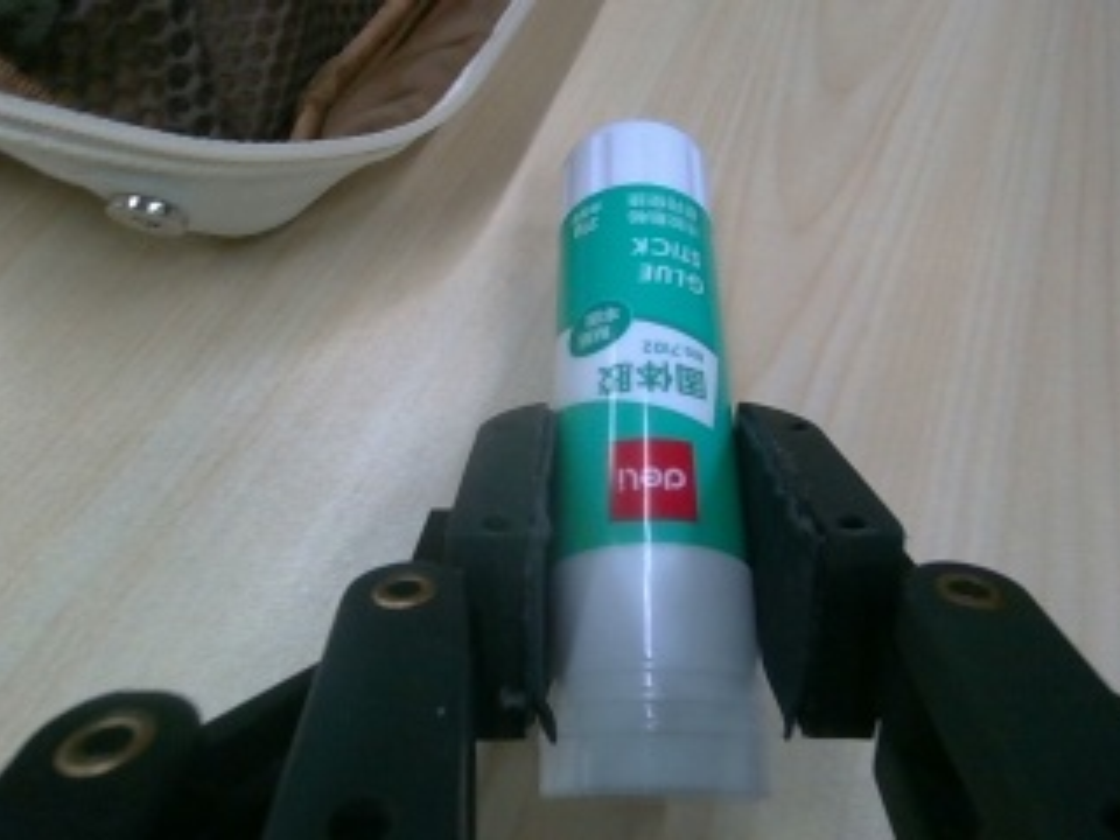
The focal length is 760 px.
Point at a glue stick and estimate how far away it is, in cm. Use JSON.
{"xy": [649, 572], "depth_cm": 8.2}
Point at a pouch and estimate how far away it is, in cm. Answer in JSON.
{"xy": [197, 106], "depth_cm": 11.8}
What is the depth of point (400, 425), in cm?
12.6
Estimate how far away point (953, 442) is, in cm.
13.8
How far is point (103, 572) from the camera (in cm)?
11.0
